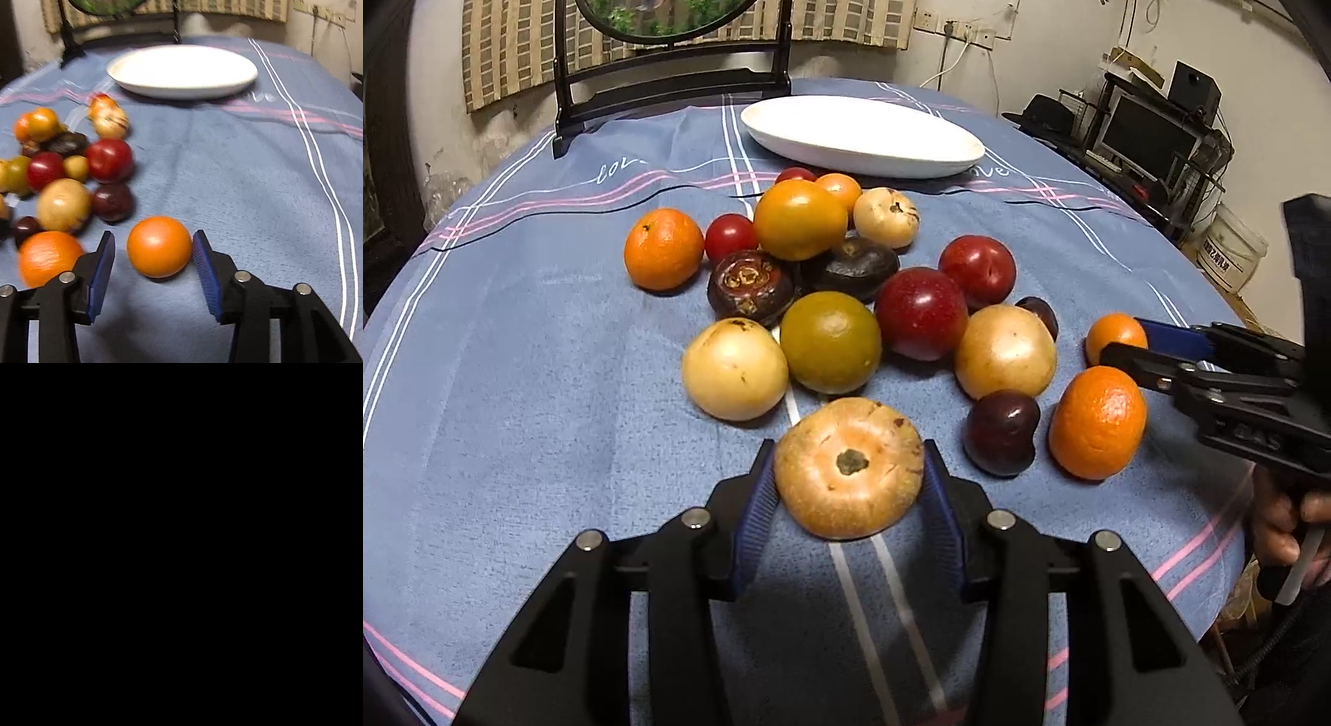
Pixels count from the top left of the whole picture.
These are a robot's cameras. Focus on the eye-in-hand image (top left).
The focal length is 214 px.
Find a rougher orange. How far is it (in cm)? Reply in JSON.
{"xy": [49, 258], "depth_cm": 10.1}
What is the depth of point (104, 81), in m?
0.37
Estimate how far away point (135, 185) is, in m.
0.18
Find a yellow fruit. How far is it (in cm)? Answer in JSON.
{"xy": [63, 204], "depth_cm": 13.8}
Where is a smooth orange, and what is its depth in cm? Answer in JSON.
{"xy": [159, 246], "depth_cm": 10.9}
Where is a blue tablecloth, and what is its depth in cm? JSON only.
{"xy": [261, 198], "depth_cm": 15.4}
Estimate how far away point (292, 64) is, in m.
0.37
